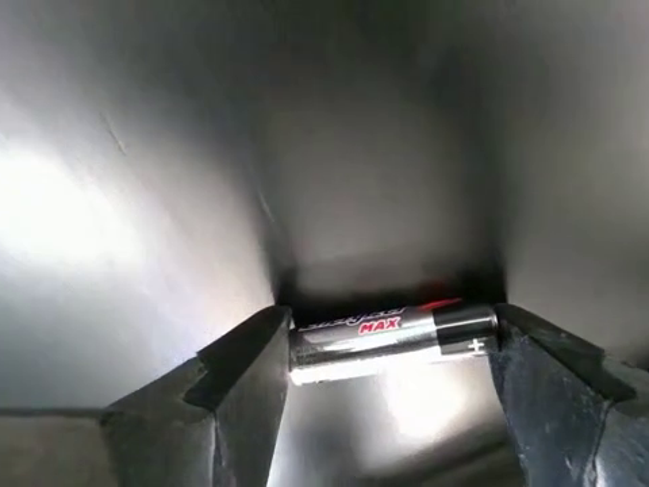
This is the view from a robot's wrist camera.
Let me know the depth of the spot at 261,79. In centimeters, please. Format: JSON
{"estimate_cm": 7.6}
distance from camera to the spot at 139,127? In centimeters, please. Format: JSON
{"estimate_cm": 8.2}
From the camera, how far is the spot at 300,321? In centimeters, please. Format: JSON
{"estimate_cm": 11.4}
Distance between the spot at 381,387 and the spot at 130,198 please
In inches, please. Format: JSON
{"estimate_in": 3.5}
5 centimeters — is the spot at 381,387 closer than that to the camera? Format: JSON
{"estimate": false}
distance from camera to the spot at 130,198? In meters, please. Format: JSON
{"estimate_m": 0.092}
